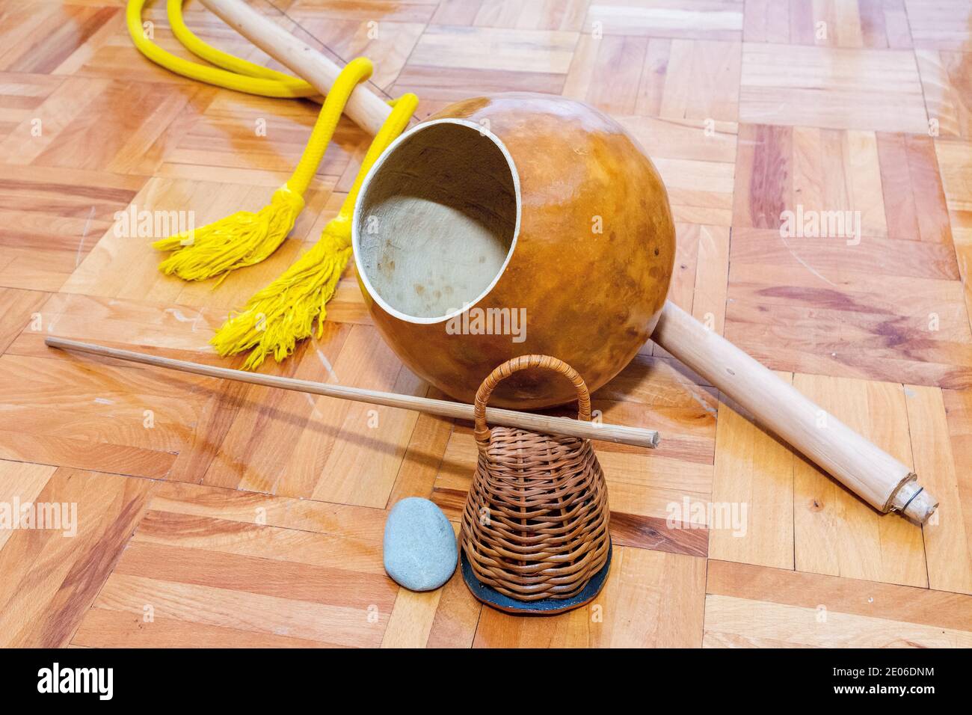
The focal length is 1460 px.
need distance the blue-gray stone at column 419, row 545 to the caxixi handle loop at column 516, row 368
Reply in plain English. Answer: ~5.6 inches
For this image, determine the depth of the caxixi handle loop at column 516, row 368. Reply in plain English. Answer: Approximately 33.7 inches.
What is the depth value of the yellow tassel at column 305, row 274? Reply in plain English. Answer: 44.0 inches or so.
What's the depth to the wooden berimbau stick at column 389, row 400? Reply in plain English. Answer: About 36.3 inches.
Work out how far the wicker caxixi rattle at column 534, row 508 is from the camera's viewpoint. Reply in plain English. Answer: About 34.5 inches from the camera.
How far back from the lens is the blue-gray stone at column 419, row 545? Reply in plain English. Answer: Close to 36.2 inches.
